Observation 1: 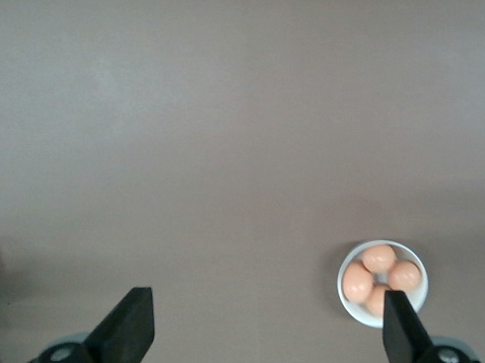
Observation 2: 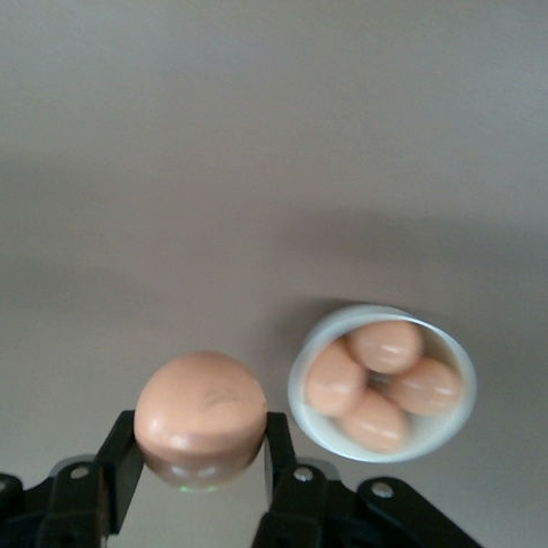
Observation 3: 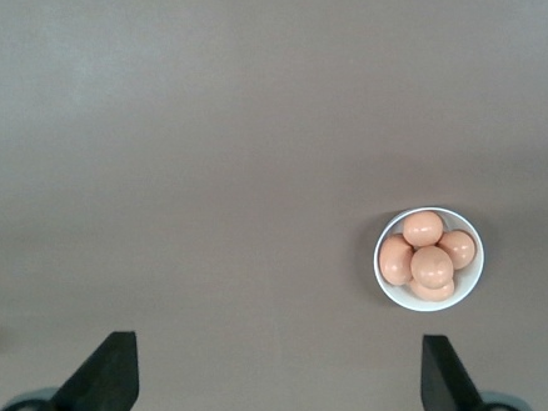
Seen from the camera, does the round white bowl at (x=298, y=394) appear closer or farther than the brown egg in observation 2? farther
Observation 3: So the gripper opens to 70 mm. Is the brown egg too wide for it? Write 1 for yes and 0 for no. 0
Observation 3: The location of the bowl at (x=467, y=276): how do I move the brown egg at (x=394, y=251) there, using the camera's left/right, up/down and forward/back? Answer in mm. 81 right / 29 down / 5 forward
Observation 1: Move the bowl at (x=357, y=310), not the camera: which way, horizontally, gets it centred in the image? left
